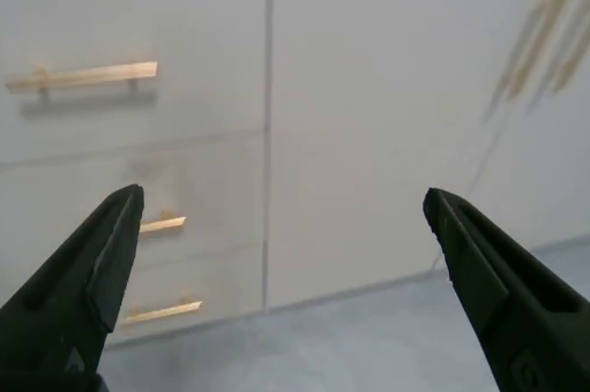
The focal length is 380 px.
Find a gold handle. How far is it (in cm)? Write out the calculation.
Pixel: (42, 81)
Endpoints: (6, 83), (156, 66)
Apparent size = sqrt((156 - 6)**2 + (83 - 66)**2) = 151 px
True size ~ 16.7 cm
Depth = focal length * true size / apparent size = 380 * 16.7 / 151 = 42.0 cm
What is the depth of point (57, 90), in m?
0.443
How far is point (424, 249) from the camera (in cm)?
92.0
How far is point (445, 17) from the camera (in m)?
0.529
